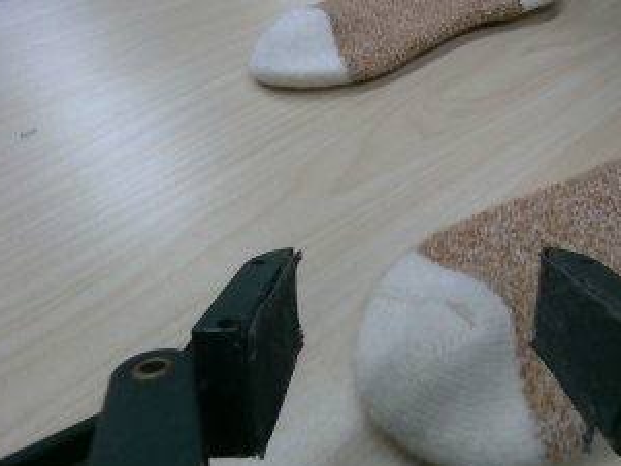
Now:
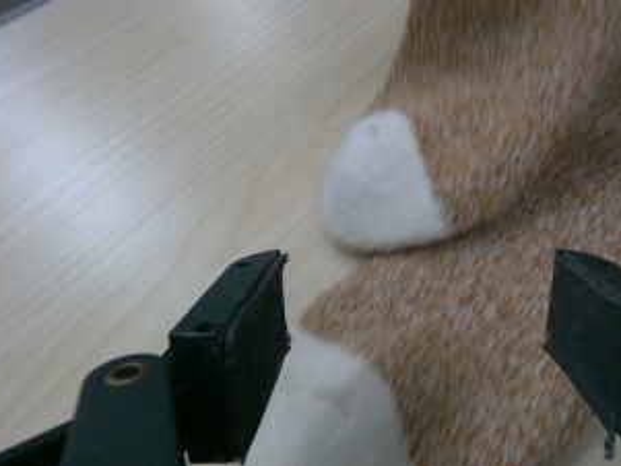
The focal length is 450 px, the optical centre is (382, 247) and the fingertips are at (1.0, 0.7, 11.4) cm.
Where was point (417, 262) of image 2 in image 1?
[533, 220]
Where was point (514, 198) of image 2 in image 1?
out of view
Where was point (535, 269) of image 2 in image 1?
out of view
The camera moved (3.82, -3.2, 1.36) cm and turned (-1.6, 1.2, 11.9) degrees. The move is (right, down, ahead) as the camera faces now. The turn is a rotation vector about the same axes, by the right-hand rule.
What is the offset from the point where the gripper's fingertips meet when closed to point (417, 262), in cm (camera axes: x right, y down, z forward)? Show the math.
Match in image 1: (533, 220)
Lens distortion: small
With the camera's turn undone = (533, 220) rotated by (1.6, -1.2, -11.9) degrees = (513, 178)
Shift in x = 513 - 417 = 96 px
Pixels from centre = 513 - 382 = 131 px
Depth = (focal length * move right - pixels from centre * move ahead) / shift = (450 * 3.82 - 131 * 1.36) / 96 = (1719 - 178.16) / 96 = 1540.84 / 96 = 16.1 cm
Right of the camera = (x - centre x) * depth / focal length = (417 - 382) * 16.1 / 450 = 1.3 cm
Down from the camera = (y - centre y) * depth / focal length = (262 - 247) * 16.1 / 450 = 0.5 cm
From the fingertips = (right, down, depth) - fingertips = (1.3, 0.5, 16.1) - (1.0, 0.7, 11.4) = (0.3, -0.2, 4.7) cm
Would the fingertips close on that exact spot? no
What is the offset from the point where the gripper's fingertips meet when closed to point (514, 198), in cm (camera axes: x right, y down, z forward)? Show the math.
Match in image 1: out of view, so can't triangulate
Depth by eye: about 16.2 cm
Right of the camera = (x - centre x) * depth / focal length = (514 - 382) * 16.2 / 450 = 4.8 cm
Down from the camera = (y - centre y) * depth / focal length = (198 - 247) * 16.2 / 450 = -1.8 cm
From the fingertips = (right, down, depth) - fingertips = (4.8, -1.8, 16.2) - (1.0, 0.7, 11.4) = (3.8, -2.5, 4.8) cm
Would the fingertips close on that exact spot? no
